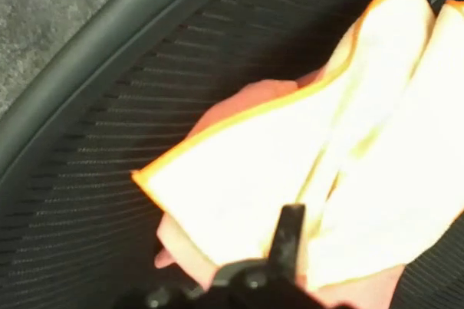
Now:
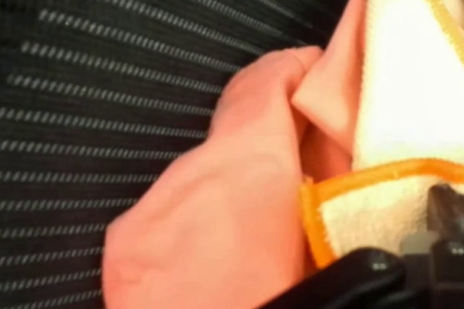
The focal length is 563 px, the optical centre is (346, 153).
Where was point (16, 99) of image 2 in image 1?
[145, 92]
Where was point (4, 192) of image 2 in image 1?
[125, 131]
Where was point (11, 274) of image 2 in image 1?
[114, 166]
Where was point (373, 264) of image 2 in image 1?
on the gripper
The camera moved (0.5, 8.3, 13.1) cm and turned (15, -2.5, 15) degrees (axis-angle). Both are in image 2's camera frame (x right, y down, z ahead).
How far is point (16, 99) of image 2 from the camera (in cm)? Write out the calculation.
In image 1: (145, 92)
Lens distortion: small
Corrected for the turn = (145, 92) rotated by (-15, 2.5, -15) degrees = (179, 290)
Shift in y = 290 − 99 = 191 px
Pixels from centre = 290 − 153 = 137 px
Depth = (focal length × move down − pixels from centre × move ahead) / shift = (563 × 8.3 − 137 × 13.1) / 191 = (4672.9 − 1794.7) / 191 = 2878.2 / 191 = 15.1 cm
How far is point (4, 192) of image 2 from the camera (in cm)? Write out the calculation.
In image 1: (125, 131)
Lens distortion: small
Corrected for the turn = (125, 131) rotated by (-15, 2.5, -15) degrees = (166, 335)
Shift in x = 166 − 4 = 162 px
Pixels from centre = 166 − 346 = -180 px
Depth = (focal length × move right − pixels from centre × move ahead) / shift = (563 × 0.5 − (-180) × 13.1) / 162 = (281.5 − (-2358)) / 162 = 2639.5 / 162 = 16.3 cm
